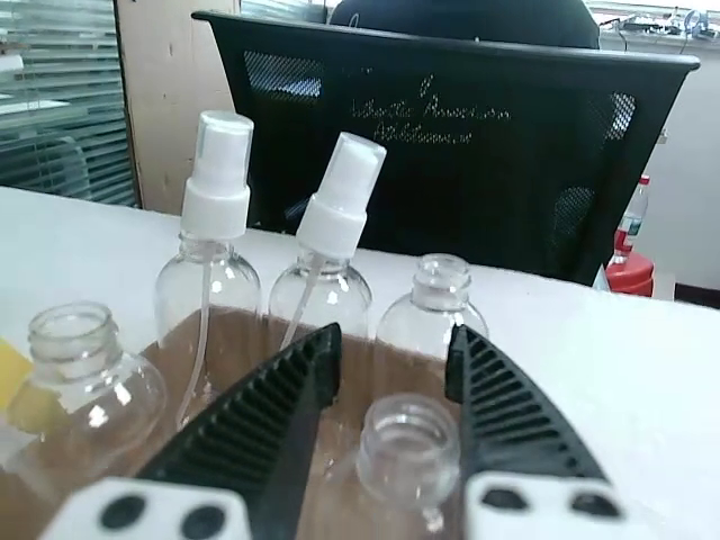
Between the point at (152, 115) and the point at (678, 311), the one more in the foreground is the point at (678, 311).
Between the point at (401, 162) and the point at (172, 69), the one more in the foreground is the point at (401, 162).
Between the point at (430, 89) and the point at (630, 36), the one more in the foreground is the point at (430, 89).
